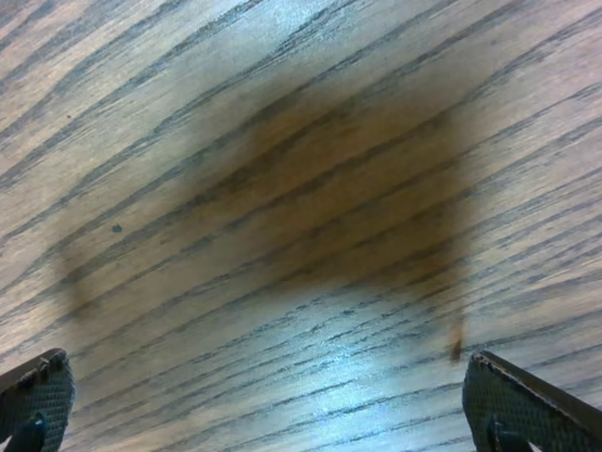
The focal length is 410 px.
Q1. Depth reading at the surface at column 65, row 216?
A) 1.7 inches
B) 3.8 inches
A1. B)

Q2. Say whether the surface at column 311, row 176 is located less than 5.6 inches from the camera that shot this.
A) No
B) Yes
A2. B)

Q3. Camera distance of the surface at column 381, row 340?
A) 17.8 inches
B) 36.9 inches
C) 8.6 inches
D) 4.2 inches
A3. D)

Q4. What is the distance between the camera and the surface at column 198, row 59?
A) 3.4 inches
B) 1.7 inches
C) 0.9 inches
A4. A)

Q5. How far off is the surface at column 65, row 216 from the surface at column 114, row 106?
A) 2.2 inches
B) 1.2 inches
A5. B)

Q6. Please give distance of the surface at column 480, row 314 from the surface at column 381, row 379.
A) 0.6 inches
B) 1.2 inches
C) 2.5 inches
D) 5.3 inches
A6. B)

